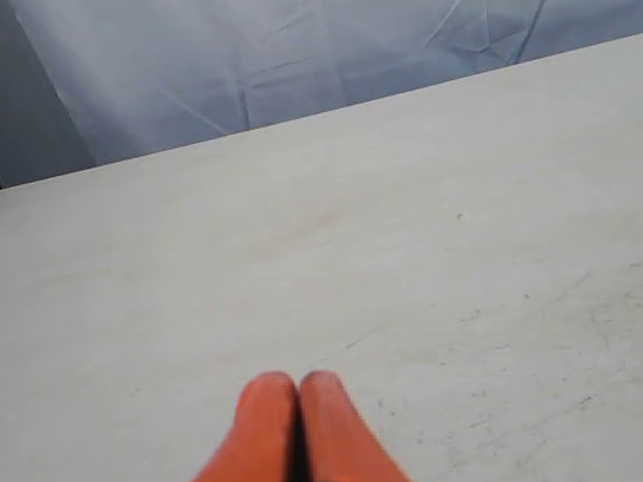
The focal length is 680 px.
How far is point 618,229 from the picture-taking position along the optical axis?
42.2 cm

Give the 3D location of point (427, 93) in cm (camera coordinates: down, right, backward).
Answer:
(-13.9, 10.0, -65.2)

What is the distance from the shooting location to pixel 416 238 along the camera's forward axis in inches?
18.15

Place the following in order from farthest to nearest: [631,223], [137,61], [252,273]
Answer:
[137,61], [252,273], [631,223]

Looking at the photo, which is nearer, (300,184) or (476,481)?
(476,481)

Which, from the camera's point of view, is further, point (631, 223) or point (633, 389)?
point (631, 223)

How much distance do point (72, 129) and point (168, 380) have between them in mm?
459

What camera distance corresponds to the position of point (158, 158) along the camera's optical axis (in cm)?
68.4

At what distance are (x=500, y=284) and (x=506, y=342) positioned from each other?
0.048m

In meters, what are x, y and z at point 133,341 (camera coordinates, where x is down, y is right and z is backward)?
(0.066, -0.124, -0.443)

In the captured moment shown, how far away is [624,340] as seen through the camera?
35.0 centimetres

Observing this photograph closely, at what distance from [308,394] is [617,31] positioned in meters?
0.710

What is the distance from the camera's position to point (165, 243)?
0.538 metres

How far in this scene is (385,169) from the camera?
549 mm

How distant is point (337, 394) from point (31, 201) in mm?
644

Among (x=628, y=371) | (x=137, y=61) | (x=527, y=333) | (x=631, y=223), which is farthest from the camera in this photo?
(x=137, y=61)

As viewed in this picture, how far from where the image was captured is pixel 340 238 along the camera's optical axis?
0.483 m

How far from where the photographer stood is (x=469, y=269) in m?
0.423

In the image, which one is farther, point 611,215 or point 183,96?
point 183,96

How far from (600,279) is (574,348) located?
0.057 m

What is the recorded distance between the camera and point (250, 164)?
2.039ft

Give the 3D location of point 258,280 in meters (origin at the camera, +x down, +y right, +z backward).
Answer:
(0.027, -0.043, -0.466)

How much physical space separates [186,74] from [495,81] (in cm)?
31.4
